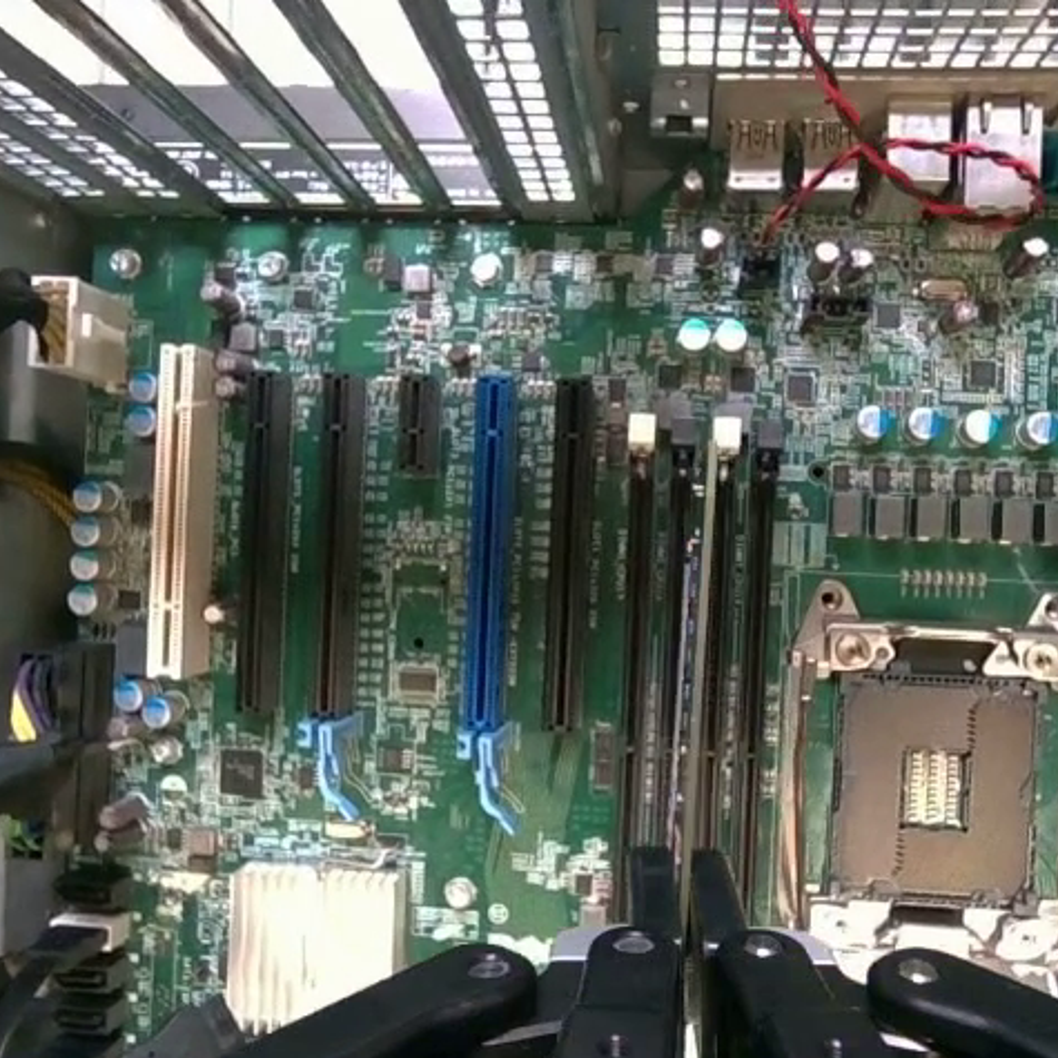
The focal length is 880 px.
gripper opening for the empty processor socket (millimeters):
48
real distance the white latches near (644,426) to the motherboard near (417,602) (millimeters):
78
